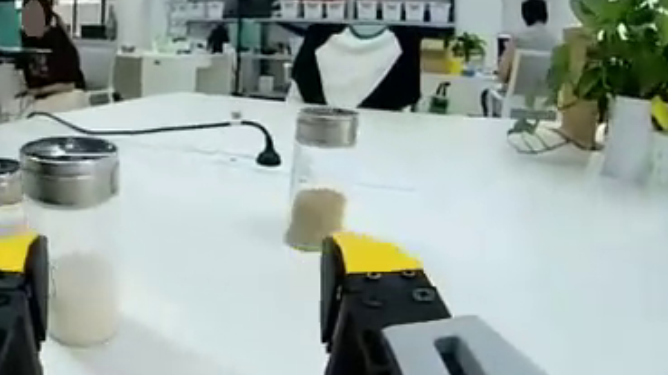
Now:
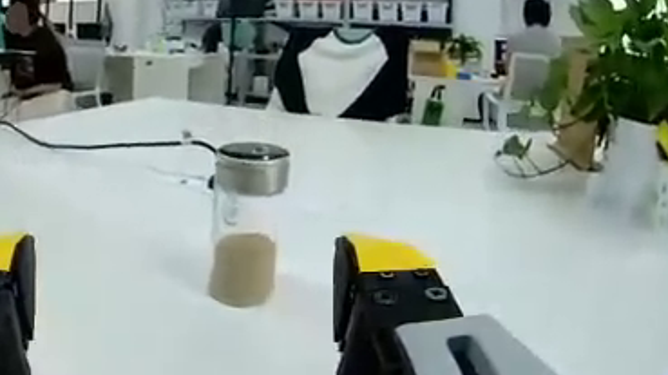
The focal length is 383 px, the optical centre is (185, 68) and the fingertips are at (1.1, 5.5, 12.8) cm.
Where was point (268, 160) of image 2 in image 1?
[347, 116]
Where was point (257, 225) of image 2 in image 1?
[326, 182]
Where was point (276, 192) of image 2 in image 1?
[348, 145]
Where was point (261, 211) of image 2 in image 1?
[329, 169]
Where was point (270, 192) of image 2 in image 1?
[344, 144]
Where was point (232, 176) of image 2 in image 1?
[312, 131]
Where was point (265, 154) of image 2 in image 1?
[341, 113]
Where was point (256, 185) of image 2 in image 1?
[332, 137]
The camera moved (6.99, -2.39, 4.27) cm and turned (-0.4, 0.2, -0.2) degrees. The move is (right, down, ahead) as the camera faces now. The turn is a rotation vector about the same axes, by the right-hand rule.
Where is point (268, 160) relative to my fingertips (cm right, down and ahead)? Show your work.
Same point in image 1: (347, 116)
Lens distortion: too large to triangulate
Depth ≈ 24.9 cm
Right of the camera ≈ 5.6 cm
Down from the camera ≈ 6.2 cm
From the fingertips = (right, down, depth) − fingertips = (5.6, 6.2, 24.9) − (1.1, 5.5, 12.8) = (4.5, 0.7, 12.1) cm
Between the fingers? no
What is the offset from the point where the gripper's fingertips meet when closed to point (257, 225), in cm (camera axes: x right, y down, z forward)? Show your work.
Same point in image 1: (326, 182)
Lens distortion: too large to triangulate
Depth ≈ 25.0 cm
Right of the camera ≈ 5.1 cm
Down from the camera ≈ 11.1 cm
From the fingertips = (right, down, depth) − fingertips = (5.1, 11.1, 25.0) − (1.1, 5.5, 12.8) = (4.0, 5.6, 12.2) cm
Between the fingers? no
